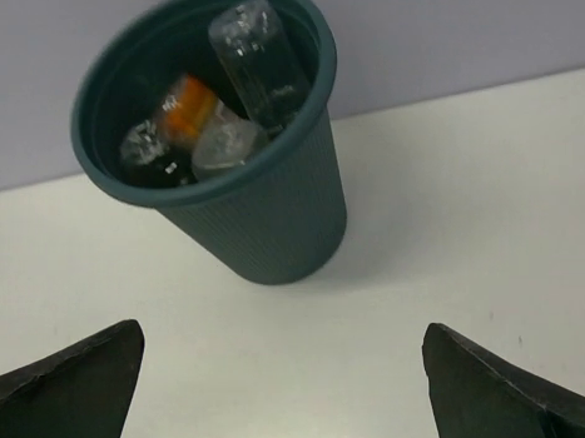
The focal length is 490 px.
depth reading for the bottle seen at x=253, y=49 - 40 cm
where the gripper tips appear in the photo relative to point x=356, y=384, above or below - Above
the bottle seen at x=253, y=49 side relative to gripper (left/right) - Left
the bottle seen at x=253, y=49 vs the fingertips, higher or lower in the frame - Higher
